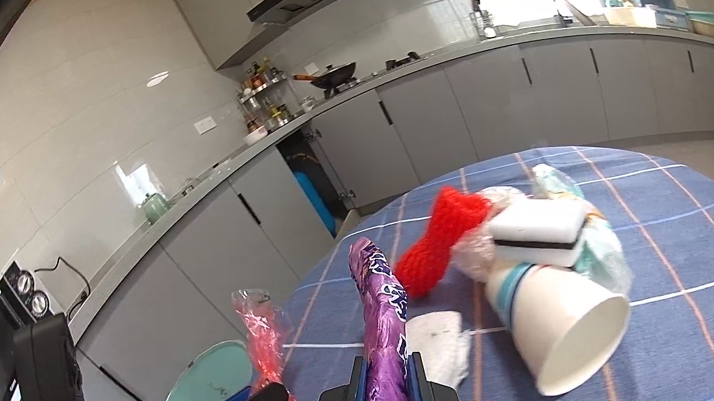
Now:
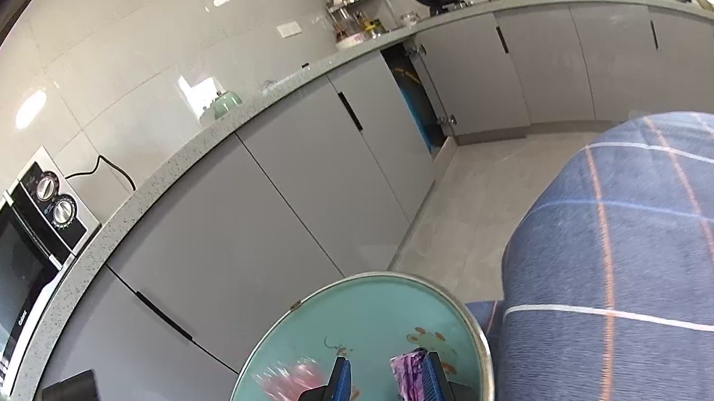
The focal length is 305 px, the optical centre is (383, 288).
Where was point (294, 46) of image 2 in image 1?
[210, 141]
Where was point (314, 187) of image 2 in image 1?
[223, 278]
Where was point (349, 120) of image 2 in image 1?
[248, 217]
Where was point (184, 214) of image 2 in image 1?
[128, 308]
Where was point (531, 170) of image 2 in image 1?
hidden
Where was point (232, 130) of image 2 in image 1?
[155, 241]
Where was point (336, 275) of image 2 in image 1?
hidden
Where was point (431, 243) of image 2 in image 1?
hidden
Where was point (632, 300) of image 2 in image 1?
[307, 336]
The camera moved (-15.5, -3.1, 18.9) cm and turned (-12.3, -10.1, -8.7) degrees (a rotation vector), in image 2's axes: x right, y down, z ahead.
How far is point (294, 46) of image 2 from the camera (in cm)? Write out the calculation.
Same point in image 1: (210, 141)
Lens distortion: too large to triangulate
Estimated depth ≈ 120.9 cm
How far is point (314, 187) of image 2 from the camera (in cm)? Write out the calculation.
Same point in image 1: (223, 278)
Lens distortion: too large to triangulate
Estimated depth ≈ 76.1 cm
